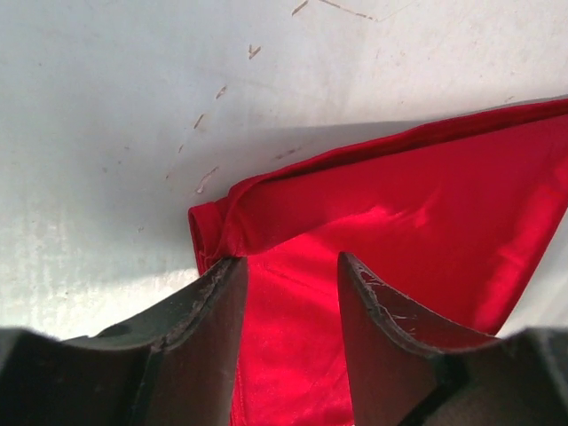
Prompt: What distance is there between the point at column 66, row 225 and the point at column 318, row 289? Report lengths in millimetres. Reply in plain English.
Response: Between the point at column 66, row 225 and the point at column 318, row 289, the distance is 112 millimetres.

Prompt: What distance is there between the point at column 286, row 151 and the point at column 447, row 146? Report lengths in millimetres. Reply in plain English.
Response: Between the point at column 286, row 151 and the point at column 447, row 146, the distance is 80 millimetres.

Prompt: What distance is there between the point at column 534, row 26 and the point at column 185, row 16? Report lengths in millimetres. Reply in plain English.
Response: Between the point at column 534, row 26 and the point at column 185, row 16, the distance is 157 millimetres.

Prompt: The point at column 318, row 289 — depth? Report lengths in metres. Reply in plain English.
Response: The distance from the camera to the point at column 318, row 289 is 0.183 metres.

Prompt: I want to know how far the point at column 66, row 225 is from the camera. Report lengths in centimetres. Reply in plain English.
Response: Seen from the camera, the point at column 66, row 225 lies at a depth of 11.4 centimetres.

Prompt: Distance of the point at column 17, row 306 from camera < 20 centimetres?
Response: Yes

